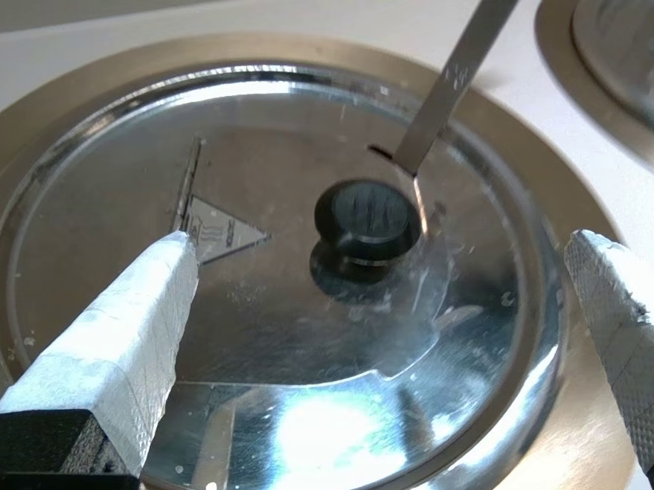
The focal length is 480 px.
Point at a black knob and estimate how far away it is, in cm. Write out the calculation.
Position in the image: (367, 216)
Edges: (315, 222), (420, 222)
Span in the image = 420 - 315 = 105 px
Physical span ≈ 4.3 cm
Depth = focal length · physical span / span in the image = 480 · 4.3 / 105 = 19.7 cm
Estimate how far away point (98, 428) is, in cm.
7.5
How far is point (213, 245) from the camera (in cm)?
20.7
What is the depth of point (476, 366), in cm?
18.9
